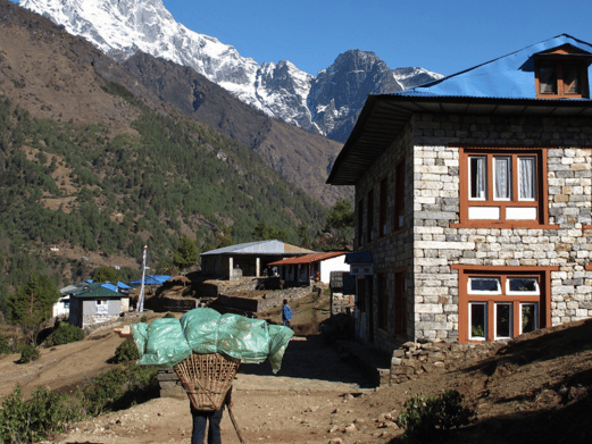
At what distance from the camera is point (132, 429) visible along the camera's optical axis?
11897 millimetres

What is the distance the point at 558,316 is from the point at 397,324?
4.23 meters

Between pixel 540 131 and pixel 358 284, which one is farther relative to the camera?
pixel 358 284

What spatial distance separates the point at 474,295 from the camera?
15170 millimetres

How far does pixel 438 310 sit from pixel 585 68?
673 centimetres

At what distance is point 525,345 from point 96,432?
8556 millimetres

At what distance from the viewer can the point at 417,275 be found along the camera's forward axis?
1517 cm

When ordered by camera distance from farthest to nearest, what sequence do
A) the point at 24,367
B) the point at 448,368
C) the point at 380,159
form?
the point at 24,367 > the point at 380,159 > the point at 448,368

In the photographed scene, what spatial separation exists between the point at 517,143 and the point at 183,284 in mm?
58939

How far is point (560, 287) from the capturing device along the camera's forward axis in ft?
49.8

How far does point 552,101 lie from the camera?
14585mm

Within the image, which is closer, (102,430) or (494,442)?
(494,442)

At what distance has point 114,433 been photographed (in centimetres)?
1170

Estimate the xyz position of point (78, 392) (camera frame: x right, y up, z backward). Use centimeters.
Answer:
(-587, -463, -1855)

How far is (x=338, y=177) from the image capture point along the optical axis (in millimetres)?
26119

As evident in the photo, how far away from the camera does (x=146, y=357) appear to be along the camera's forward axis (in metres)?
8.32

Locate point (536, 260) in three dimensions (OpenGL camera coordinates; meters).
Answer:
(5.64, -0.91, -15.23)

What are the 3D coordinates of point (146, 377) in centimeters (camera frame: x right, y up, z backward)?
(-391, -408, -1777)

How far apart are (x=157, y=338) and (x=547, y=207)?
1043 cm

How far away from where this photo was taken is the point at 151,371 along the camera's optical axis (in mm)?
17979

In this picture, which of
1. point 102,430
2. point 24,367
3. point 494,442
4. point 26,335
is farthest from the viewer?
point 26,335

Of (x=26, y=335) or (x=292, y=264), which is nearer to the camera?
(x=292, y=264)

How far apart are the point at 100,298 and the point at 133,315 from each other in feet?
35.8
